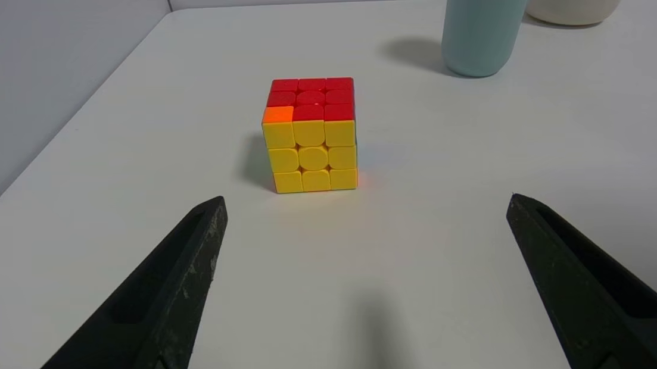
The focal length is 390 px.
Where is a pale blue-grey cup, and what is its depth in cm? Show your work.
Position in the image: (483, 21)
Endpoints: (442, 38), (515, 38)
Span in the image = 515 − 442 = 73 px
Physical span ≈ 6.5 cm
Depth = focal length × physical span ÷ span in the image = 390 × 6.5 ÷ 73 = 34.7 cm
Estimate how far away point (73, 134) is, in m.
0.336
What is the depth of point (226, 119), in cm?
33.9
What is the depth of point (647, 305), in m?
0.077
